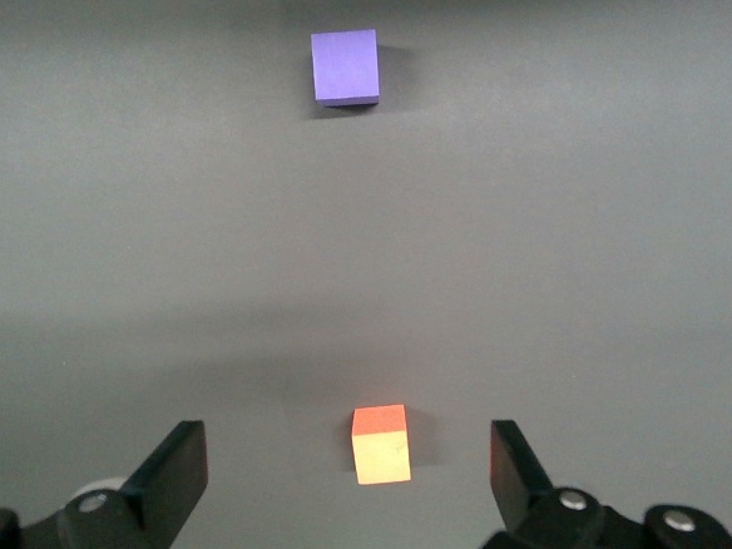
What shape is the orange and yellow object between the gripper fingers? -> a cube
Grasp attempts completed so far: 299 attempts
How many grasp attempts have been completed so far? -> 299 attempts
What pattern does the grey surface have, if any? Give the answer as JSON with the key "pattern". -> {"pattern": "plain"}
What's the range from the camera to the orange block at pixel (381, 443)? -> The distance from the camera to the orange block at pixel (381, 443) is 54.7 cm.
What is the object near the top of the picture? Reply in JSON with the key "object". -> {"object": "purple block"}
